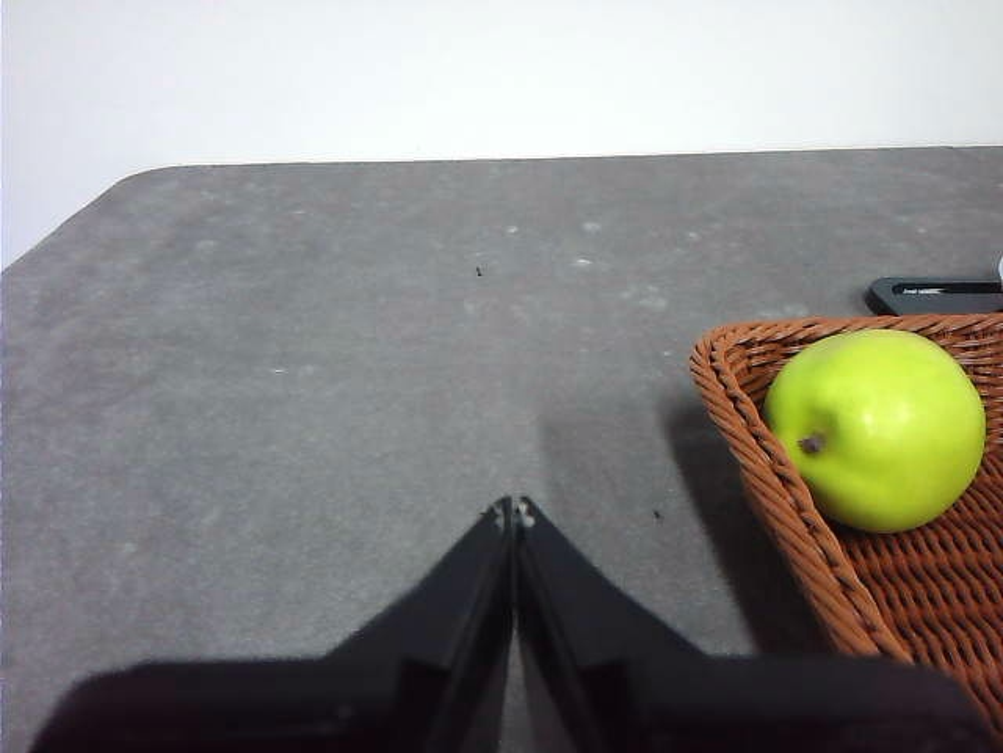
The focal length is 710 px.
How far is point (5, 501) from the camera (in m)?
0.316
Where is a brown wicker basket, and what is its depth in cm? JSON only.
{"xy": [784, 487], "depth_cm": 22.5}
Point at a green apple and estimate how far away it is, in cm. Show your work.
Pixel: (876, 427)
Opposite edges: (826, 337), (941, 513)
Size in the image = sqrt((941 - 826)**2 + (513 - 337)**2) = 210 px
True size ~ 7.2 cm
Distance from the camera = focal length * true size / size in the image = 710 * 7.2 / 210 = 24.3 cm
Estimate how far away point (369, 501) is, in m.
0.315
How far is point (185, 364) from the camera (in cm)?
41.1
